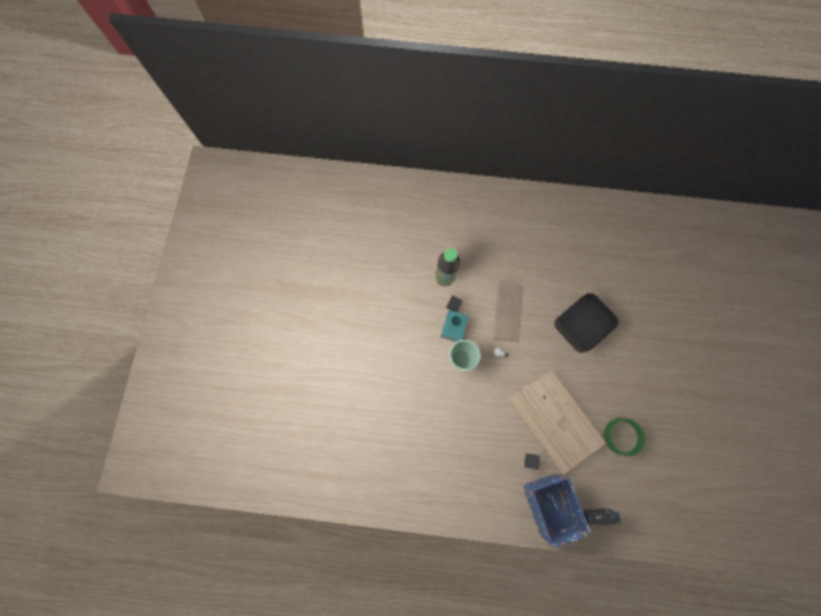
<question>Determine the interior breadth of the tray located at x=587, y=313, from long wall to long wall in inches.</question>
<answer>about 4.5 inches</answer>
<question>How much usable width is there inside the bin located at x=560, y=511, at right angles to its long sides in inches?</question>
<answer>about 3.3 inches</answer>
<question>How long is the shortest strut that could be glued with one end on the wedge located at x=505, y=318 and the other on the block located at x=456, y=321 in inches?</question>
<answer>about 2.9 inches</answer>
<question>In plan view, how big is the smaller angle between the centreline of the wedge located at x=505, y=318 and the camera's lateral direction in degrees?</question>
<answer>about 82°</answer>
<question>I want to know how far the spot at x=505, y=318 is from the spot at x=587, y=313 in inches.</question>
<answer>about 9.0 inches</answer>
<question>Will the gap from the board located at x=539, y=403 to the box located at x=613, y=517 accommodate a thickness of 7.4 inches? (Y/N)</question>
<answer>N</answer>
